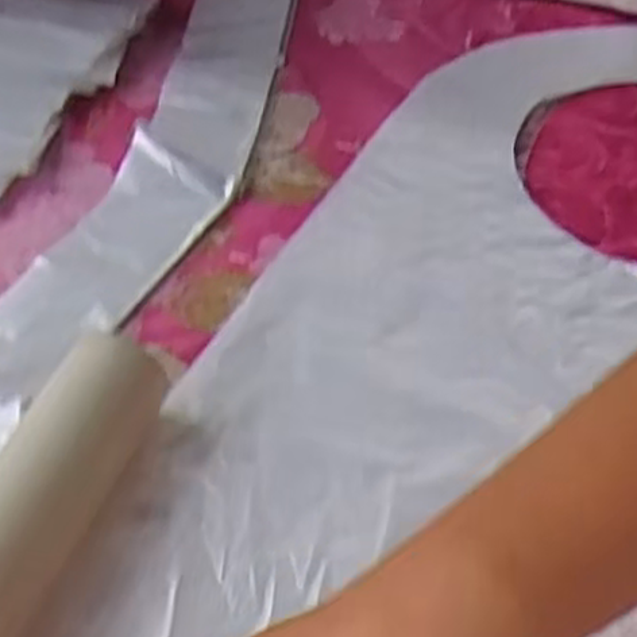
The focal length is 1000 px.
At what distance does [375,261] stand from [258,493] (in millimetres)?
129

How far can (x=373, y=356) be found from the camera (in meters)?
0.421

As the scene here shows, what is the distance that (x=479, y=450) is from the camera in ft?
1.283

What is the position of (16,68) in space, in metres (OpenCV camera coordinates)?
(-0.160, -0.134, 0.541)

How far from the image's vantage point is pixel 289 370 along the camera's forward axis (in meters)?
0.415

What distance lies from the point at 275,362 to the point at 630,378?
0.566ft

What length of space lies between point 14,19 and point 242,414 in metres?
0.294

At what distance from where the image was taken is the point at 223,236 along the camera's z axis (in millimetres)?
477

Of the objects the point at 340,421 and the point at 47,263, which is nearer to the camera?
the point at 340,421

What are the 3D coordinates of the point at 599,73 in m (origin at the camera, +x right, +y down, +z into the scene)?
(0.169, -0.147, 0.581)

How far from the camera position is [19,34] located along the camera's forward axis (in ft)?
1.811

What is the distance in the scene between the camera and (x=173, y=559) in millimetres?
362

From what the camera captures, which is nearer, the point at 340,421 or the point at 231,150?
the point at 340,421

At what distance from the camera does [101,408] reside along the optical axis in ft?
1.225

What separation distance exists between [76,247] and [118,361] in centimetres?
10.4

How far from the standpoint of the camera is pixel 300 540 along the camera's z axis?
1.202ft

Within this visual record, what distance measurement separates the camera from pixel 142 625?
344 mm

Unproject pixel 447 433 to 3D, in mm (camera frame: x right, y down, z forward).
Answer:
(51, 45, 397)

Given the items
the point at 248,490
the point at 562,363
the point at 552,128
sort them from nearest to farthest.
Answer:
the point at 248,490
the point at 562,363
the point at 552,128

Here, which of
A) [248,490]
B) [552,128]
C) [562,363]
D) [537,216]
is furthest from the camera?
[552,128]

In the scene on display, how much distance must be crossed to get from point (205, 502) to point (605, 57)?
381 millimetres

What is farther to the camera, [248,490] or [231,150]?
[231,150]

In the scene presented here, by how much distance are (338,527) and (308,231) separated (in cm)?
15.1
